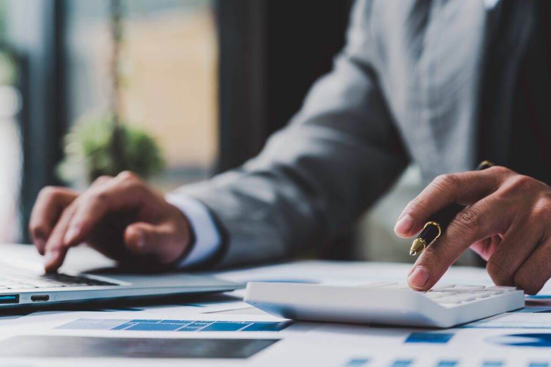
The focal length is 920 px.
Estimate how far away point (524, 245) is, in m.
0.632
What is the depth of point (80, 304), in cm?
63.5
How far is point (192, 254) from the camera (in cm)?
84.4
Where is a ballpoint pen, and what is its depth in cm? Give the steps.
Position in the image: (439, 222)
Edges: (411, 255), (489, 162)
Size in pixels = √((489 − 411)² + (255 − 162)²) = 121 px
True size ≈ 7.9 cm
Depth = focal length × true size / size in pixels = 920 × 7.9 / 121 = 60.1 cm
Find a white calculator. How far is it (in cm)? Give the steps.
Position in the image: (383, 303)
Edges: (245, 299), (522, 306)
Size in pixels = √((522 − 245)² + (306 − 299)²) = 277 px
True size ≈ 16.1 cm
Depth = focal length × true size / size in pixels = 920 × 16.1 / 277 = 53.5 cm
